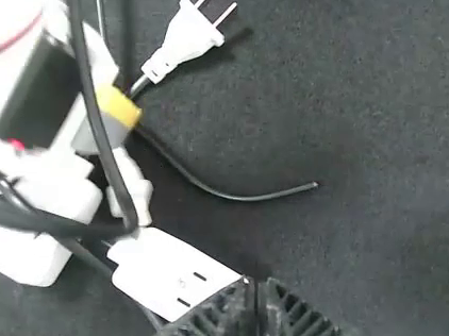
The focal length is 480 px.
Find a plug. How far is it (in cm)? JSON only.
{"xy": [192, 34], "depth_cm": 22.3}
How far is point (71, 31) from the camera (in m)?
0.148
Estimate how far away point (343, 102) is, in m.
0.224
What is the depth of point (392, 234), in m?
0.213
